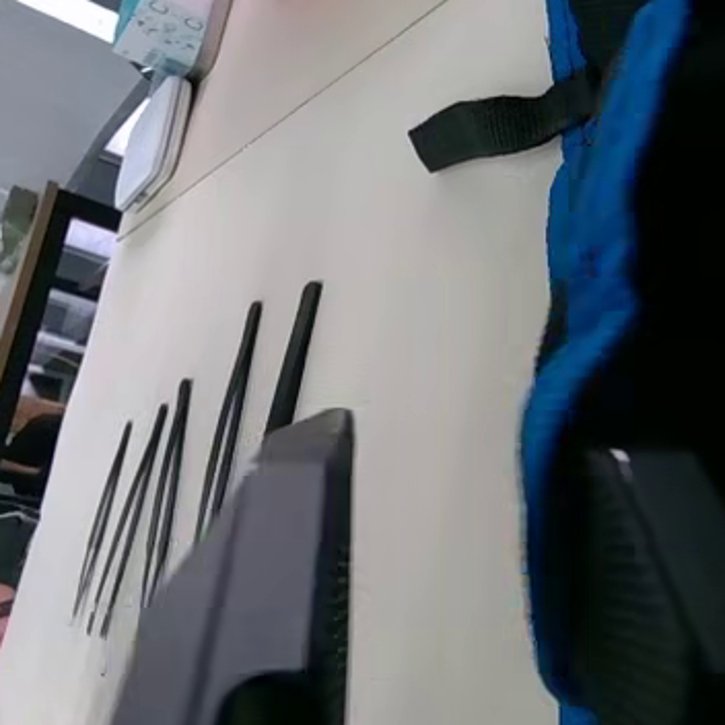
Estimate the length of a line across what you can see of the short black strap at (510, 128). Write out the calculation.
Actual size ≈ 1.3 cm
Edges: (502, 97), (516, 151)
Apparent size = sqrt((516 - 502)^2 + (151 - 97)^2) = 56 px
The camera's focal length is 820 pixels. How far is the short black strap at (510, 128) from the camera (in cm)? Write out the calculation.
Distance from the camera = focal length * actual size / apparent size = 820 * 1.3 / 56 = 19.0 cm
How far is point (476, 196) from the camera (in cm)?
21.9
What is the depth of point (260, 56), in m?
0.462
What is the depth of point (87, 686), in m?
0.409
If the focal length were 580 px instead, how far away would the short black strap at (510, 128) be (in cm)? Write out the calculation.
Distance from the camera = focal length * actual size / apparent size = 580 * 1.3 / 56 = 13.5 cm
